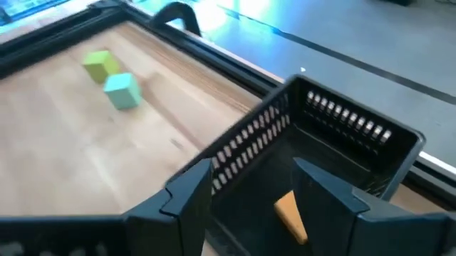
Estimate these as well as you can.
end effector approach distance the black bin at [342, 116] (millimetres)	101
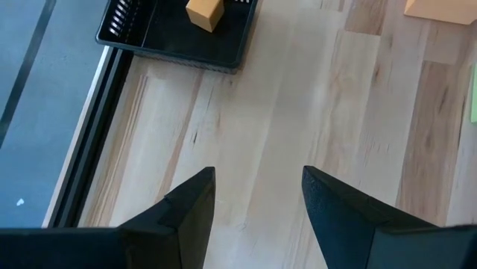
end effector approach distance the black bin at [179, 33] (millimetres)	218
